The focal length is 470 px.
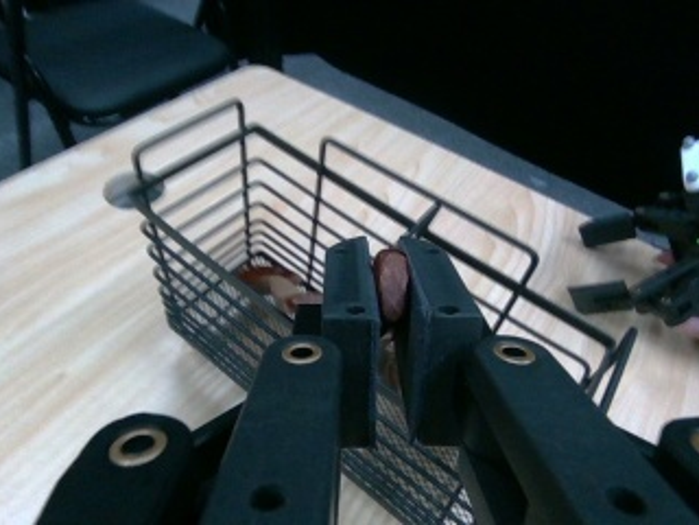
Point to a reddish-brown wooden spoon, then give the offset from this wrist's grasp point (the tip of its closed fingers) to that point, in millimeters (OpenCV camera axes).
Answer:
(392, 287), offset (1, -2, -19)

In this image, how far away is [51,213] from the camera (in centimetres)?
36.2

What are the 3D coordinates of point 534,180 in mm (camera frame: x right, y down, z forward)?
(519, -231, 1347)

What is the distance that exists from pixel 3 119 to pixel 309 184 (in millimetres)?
1370

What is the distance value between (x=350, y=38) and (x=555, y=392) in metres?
1.495

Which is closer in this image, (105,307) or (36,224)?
(105,307)

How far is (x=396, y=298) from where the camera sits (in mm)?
92

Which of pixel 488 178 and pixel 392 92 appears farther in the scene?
pixel 392 92

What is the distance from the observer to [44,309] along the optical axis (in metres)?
0.305

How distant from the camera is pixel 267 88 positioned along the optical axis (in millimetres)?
528

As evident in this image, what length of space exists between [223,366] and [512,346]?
0.804 ft

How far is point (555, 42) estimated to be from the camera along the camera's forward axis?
3.636 ft

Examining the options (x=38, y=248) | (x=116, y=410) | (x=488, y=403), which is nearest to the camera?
(x=488, y=403)

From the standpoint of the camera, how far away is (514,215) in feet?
1.438

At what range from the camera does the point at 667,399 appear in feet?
1.075

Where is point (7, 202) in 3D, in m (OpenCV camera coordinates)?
(-0.270, -0.047, 0.362)

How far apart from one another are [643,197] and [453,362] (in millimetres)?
1355

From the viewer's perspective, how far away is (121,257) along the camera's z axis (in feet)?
1.123

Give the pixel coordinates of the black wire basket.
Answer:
[234, 232]
